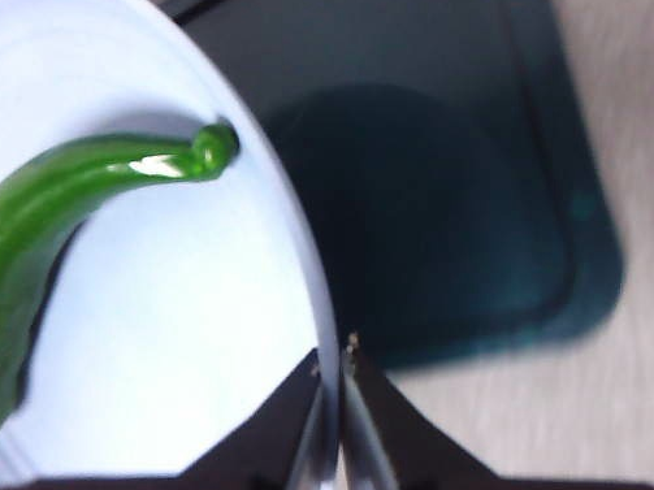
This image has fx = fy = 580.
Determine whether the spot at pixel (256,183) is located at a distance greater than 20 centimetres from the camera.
nope

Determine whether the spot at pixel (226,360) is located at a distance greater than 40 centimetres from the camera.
nope

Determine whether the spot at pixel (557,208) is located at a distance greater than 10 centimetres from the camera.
yep

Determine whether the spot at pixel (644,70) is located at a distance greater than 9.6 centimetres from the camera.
yep

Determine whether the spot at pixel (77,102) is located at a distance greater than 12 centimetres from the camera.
yep

